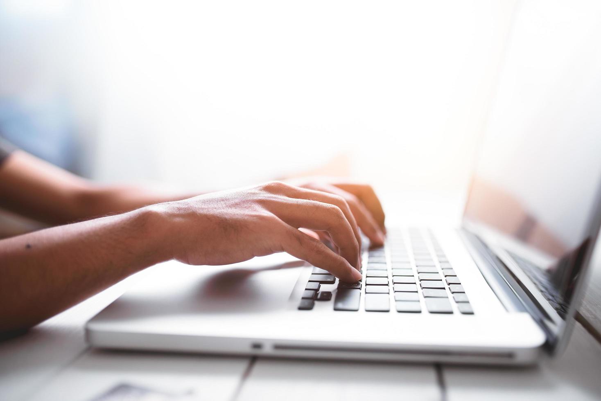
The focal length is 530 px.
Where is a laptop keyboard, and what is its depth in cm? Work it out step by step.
Position in the image: (395, 280)
Endpoints: (303, 292), (455, 274)
Size in pixels = √((455 − 303)² + (292 − 274)²) = 153 px
Real size ≈ 9.3 cm
Depth = focal length × real size / size in pixels = 530 × 9.3 / 153 = 32.2 cm
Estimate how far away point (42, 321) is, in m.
0.297
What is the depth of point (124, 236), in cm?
31.0
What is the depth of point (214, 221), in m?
0.326
